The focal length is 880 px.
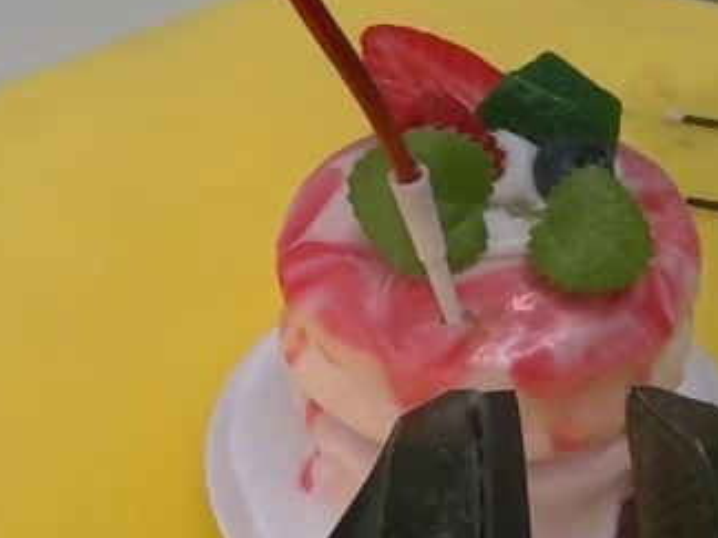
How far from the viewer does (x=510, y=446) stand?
0.253ft

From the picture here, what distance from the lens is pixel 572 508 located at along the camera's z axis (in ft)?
0.489

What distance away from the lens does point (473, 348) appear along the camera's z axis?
134 mm

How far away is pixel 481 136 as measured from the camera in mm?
146

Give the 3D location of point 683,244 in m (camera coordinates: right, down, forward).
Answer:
(0.059, -0.005, 0.153)

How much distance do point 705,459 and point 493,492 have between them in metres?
0.019

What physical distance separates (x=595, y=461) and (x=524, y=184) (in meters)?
0.050

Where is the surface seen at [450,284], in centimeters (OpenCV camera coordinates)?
(1.4, 0.3, 13.3)

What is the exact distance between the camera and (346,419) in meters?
0.153

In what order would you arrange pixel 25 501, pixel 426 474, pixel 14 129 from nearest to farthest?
pixel 426 474, pixel 25 501, pixel 14 129

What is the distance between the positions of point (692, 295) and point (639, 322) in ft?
0.062

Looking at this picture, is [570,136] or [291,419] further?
[291,419]

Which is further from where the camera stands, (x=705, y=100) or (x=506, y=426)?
(x=705, y=100)

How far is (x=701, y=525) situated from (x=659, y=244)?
8.9cm

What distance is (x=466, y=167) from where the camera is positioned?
0.451ft

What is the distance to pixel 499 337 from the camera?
13.3 centimetres

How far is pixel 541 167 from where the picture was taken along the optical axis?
14.5cm

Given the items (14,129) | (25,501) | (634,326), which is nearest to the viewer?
(634,326)

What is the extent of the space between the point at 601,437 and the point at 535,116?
0.188 ft

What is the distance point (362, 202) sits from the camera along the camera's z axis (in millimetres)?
141

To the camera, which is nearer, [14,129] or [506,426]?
[506,426]

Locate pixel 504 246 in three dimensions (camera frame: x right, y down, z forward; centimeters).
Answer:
(2.3, -0.3, 13.8)

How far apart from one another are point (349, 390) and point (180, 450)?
0.068 meters
